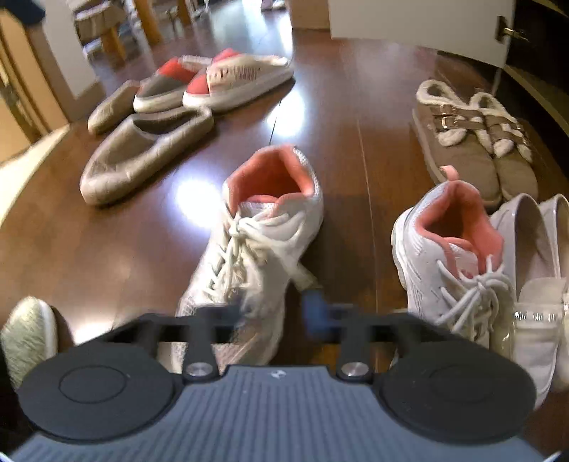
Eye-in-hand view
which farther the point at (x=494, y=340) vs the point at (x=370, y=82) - the point at (x=370, y=82)
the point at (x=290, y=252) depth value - 17.3 cm
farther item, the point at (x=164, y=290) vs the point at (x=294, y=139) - the point at (x=294, y=139)
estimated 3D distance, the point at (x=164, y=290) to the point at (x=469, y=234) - 32.3 cm
